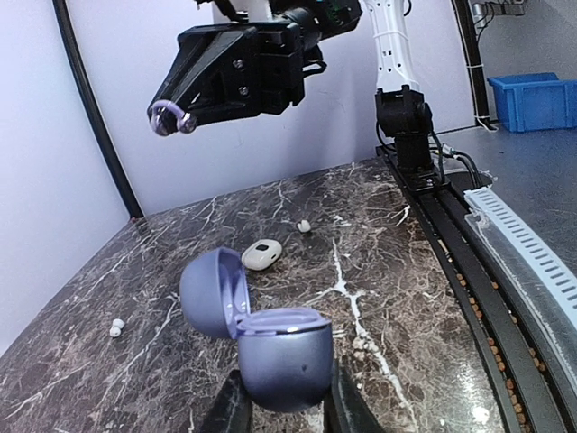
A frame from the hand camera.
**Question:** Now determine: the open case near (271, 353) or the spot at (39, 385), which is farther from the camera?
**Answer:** The spot at (39, 385)

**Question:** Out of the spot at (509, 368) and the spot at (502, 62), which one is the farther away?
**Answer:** The spot at (502, 62)

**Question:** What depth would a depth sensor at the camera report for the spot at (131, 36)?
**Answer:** Roughly 67.0cm

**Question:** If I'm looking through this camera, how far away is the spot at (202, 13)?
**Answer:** Roughly 63.0cm

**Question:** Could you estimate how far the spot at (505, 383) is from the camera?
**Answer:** Roughly 15.9cm

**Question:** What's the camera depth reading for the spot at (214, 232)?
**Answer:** Roughly 56.1cm

